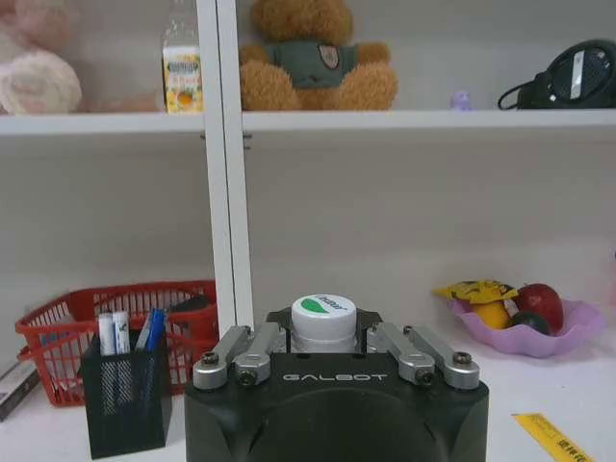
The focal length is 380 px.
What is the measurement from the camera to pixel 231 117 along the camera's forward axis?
38.5cm

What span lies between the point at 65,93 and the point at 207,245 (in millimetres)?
300

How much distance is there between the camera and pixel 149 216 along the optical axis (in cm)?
61.0

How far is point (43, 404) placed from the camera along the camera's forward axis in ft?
1.567

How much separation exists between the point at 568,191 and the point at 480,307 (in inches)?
12.48

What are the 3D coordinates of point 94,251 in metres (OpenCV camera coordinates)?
(-0.338, 0.029, 0.604)

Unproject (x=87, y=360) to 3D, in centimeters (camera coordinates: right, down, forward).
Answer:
(-21.0, 12.3, 36.2)

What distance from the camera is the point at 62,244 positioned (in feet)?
1.955

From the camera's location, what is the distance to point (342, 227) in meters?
0.662

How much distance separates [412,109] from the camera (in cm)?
65.7

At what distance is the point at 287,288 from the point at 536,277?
0.492 meters

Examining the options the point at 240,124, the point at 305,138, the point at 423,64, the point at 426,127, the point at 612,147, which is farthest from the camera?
the point at 612,147

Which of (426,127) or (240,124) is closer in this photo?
(240,124)

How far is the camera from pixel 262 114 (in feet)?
1.276

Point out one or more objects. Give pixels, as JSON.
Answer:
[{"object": "small white-capped bottle", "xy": [322, 319]}]

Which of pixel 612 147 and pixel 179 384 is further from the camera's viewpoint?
pixel 612 147

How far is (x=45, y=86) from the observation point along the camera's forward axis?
0.389m

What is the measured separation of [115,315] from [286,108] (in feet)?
0.998
